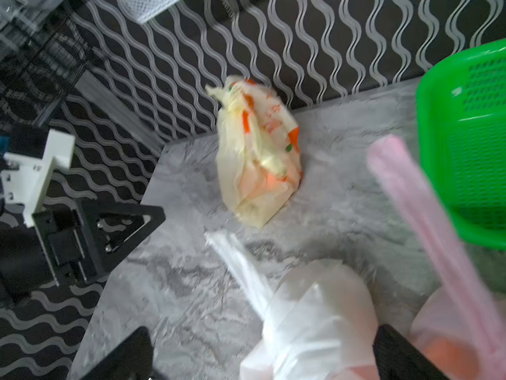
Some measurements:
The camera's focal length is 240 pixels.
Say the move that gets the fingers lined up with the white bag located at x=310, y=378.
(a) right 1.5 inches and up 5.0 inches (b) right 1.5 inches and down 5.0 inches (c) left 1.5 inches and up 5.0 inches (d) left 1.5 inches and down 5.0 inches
b
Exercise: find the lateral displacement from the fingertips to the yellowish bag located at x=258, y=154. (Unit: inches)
Left 0.6 inches
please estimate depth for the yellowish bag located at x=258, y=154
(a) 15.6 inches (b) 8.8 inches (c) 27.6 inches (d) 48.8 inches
a
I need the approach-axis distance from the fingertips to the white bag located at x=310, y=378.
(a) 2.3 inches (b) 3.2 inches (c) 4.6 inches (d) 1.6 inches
a
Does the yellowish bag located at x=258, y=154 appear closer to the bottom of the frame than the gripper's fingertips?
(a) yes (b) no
b
